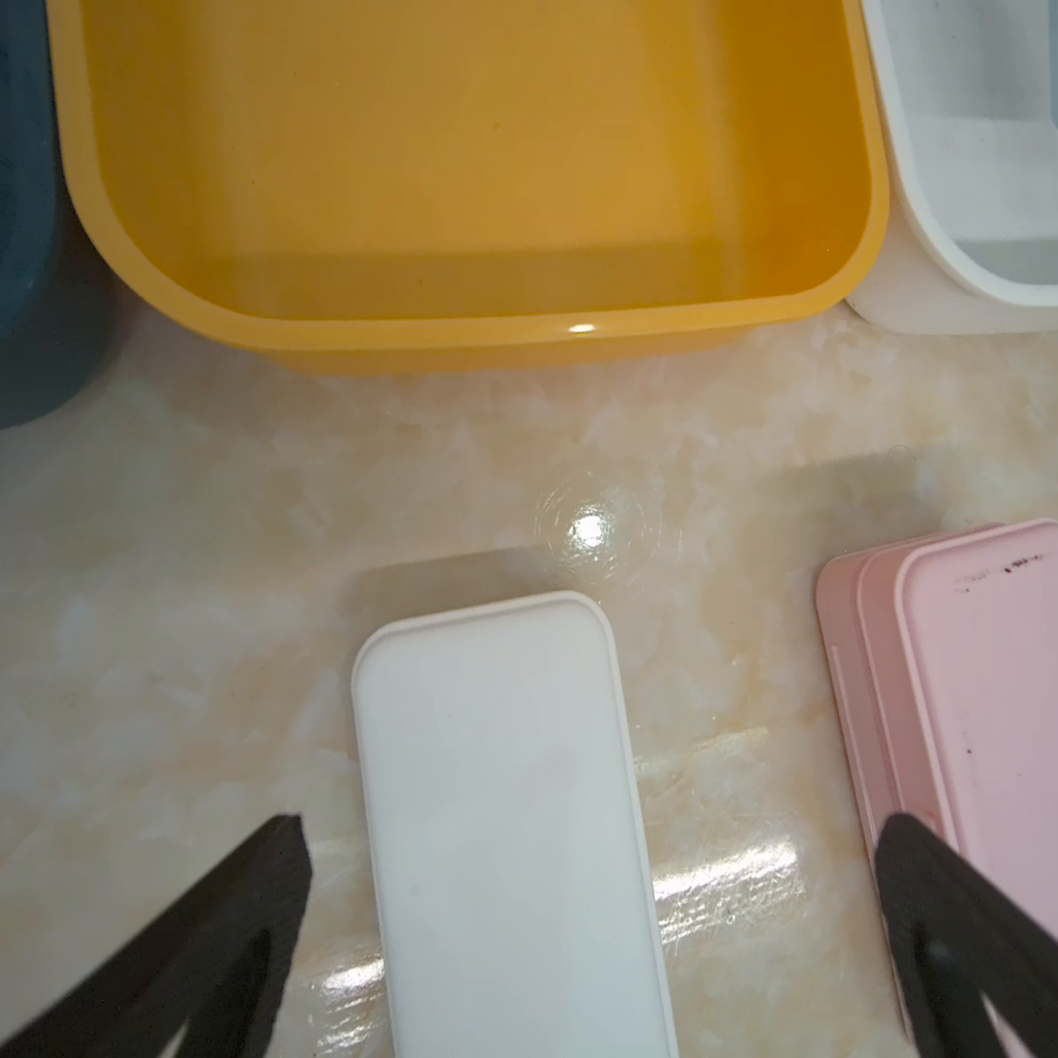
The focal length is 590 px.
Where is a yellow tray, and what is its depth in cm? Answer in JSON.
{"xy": [376, 185], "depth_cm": 23.4}
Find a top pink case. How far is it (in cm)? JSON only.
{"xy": [982, 718], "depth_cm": 20.6}
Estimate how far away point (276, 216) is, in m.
0.224
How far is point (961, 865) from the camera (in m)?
0.081
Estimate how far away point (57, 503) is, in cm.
20.1
